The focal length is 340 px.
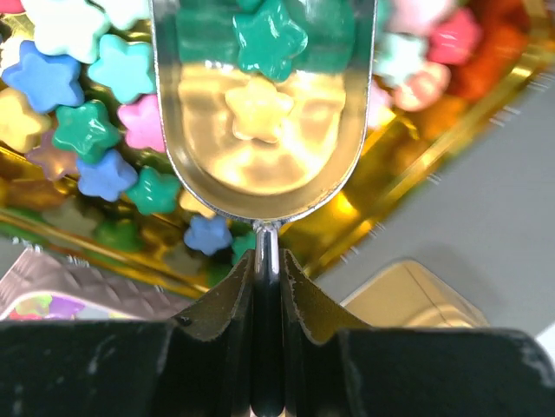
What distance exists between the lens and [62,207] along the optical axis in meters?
0.136

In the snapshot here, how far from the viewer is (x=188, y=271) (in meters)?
0.169

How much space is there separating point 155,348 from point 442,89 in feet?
0.526

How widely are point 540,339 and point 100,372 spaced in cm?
55.4

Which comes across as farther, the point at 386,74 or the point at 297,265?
the point at 386,74

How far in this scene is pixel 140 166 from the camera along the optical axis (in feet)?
0.480

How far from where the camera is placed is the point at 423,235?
0.793ft

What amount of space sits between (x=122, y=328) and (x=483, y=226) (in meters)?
0.277

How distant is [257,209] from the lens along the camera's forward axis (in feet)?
0.401

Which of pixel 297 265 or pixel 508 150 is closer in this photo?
pixel 297 265

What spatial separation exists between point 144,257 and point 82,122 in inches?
2.52

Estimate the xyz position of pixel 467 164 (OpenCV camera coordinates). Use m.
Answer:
(0.119, -0.029, 0.210)

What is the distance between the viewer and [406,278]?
23.7 centimetres

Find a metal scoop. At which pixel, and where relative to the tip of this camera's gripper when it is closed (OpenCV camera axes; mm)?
[260,148], offset (-2, -42, -29)

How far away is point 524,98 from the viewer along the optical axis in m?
0.190

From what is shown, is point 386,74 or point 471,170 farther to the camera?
point 471,170

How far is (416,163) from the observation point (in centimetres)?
15.4

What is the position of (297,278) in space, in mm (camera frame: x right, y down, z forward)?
(6, 21, 107)
